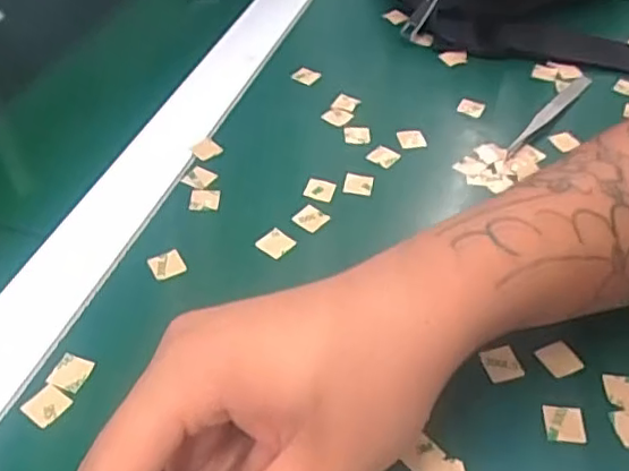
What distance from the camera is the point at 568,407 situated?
0.915ft

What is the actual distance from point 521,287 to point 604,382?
89mm

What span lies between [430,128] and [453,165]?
0.125ft

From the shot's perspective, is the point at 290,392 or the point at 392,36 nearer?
the point at 290,392

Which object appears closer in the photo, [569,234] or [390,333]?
[390,333]

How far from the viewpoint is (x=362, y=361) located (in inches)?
7.90

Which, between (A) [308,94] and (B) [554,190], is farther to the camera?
(A) [308,94]

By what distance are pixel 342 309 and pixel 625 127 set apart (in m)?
0.163

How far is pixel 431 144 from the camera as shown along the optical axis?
0.403 meters

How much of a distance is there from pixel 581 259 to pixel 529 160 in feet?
0.521

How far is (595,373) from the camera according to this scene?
289 millimetres

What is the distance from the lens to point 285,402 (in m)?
0.198

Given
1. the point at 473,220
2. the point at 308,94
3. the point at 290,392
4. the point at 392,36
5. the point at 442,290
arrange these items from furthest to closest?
the point at 392,36 → the point at 308,94 → the point at 473,220 → the point at 442,290 → the point at 290,392

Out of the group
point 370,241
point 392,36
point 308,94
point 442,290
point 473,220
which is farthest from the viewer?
point 392,36

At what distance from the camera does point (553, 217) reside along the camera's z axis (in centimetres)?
24.5

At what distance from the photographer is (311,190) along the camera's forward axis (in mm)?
368

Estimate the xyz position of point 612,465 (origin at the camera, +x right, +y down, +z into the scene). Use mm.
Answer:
(116, 90, 262)

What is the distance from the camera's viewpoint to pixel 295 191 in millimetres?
369

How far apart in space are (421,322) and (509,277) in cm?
3.9

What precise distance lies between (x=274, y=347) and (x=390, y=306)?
40 millimetres

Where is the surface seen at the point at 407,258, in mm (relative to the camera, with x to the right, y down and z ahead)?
(33, 8, 235)

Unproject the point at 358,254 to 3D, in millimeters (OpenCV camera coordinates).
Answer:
(23, 10, 342)

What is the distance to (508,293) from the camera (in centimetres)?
22.8
